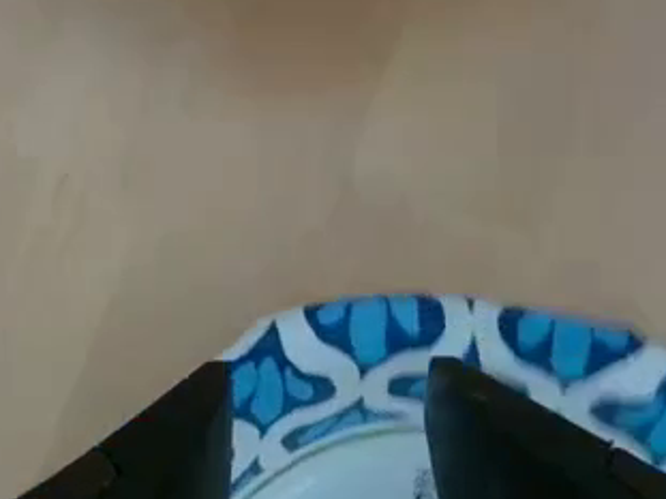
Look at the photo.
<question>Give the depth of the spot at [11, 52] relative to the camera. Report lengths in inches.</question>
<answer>8.1 inches.</answer>
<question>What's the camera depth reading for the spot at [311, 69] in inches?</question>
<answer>8.0 inches.</answer>
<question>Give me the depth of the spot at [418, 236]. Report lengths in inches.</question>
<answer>7.8 inches.</answer>
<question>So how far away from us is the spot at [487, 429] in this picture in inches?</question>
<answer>3.2 inches.</answer>
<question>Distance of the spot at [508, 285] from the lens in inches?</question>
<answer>7.8 inches.</answer>
